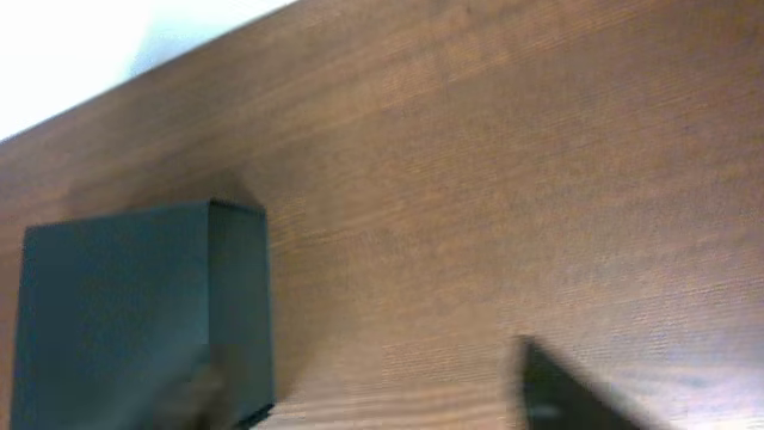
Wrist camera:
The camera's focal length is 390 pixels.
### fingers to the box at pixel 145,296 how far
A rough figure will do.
My estimate: 27 centimetres.

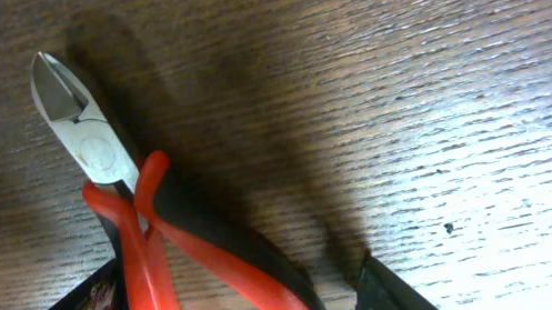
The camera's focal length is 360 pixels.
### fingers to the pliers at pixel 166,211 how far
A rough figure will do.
My estimate: 3 centimetres.

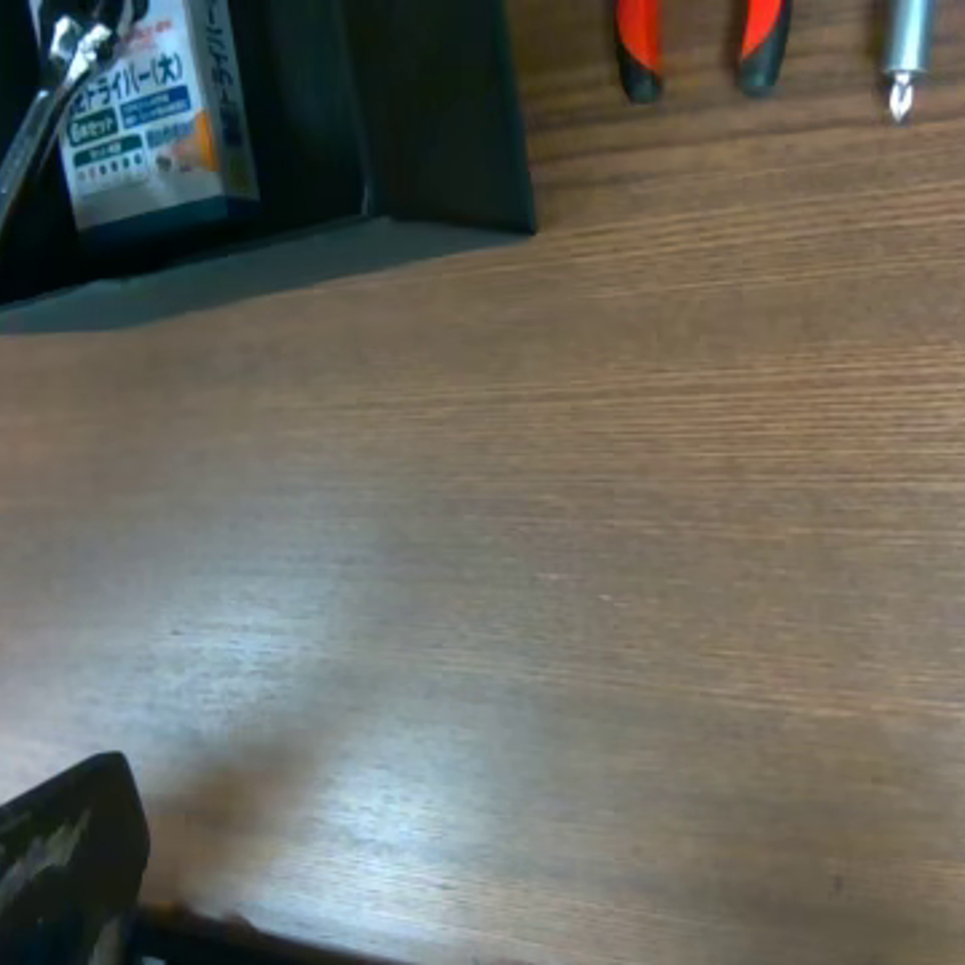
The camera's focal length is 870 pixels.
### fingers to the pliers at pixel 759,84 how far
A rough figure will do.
My estimate: 22 centimetres.

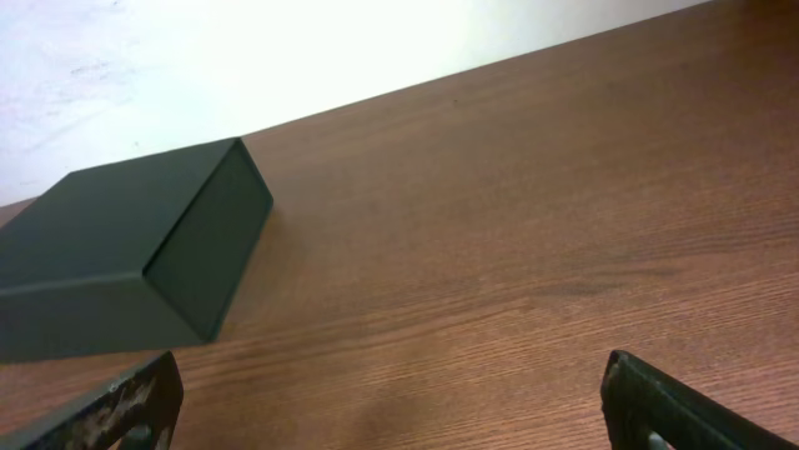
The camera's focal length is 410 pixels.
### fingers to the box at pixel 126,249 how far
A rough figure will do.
My estimate: 27 centimetres.

